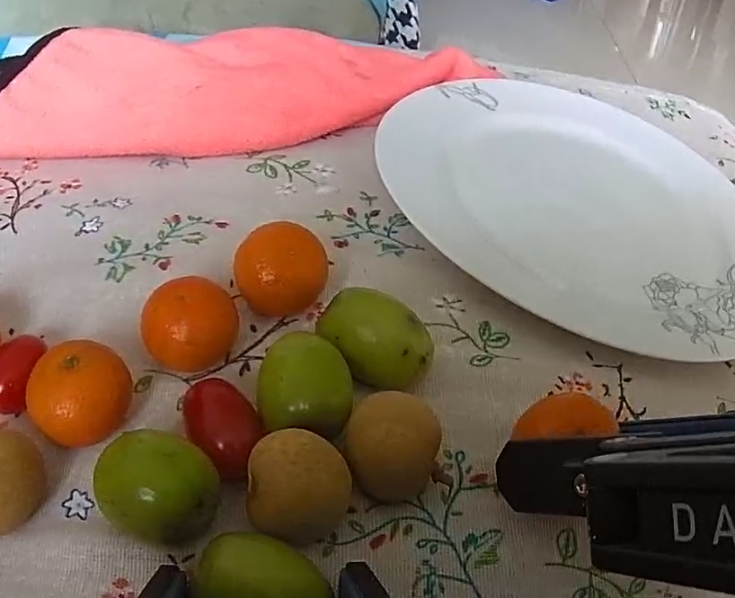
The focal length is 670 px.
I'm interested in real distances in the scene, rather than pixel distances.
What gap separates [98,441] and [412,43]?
49.2 cm

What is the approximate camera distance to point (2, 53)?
39.7cm

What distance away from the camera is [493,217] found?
0.933 ft

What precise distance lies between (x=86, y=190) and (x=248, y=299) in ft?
0.366

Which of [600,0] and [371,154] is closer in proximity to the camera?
[371,154]

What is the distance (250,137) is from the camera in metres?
0.306

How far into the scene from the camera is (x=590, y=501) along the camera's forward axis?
0.340 feet

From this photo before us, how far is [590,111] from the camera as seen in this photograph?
365mm

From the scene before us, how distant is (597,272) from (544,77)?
0.693 feet

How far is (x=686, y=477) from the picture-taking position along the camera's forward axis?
8.6 centimetres

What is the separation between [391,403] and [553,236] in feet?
0.449

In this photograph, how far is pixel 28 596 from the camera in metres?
0.147

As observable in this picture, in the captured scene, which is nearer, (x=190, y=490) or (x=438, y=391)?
(x=190, y=490)

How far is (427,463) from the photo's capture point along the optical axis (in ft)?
0.581

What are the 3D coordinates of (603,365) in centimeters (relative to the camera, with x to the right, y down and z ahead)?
(8.6, 2.1, 23.2)

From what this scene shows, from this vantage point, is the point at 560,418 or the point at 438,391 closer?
the point at 560,418

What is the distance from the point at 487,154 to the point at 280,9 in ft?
0.682

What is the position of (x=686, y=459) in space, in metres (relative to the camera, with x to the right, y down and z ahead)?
(0.047, 0.021, 0.088)

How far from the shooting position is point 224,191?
0.286 meters

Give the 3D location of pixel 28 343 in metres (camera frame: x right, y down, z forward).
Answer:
(-0.106, 0.011, 0.192)

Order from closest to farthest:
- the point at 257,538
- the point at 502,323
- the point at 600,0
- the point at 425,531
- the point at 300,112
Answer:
the point at 257,538 < the point at 425,531 < the point at 502,323 < the point at 300,112 < the point at 600,0

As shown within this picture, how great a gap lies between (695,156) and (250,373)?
289 millimetres

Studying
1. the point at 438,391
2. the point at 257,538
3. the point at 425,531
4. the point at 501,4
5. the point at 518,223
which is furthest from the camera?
the point at 501,4
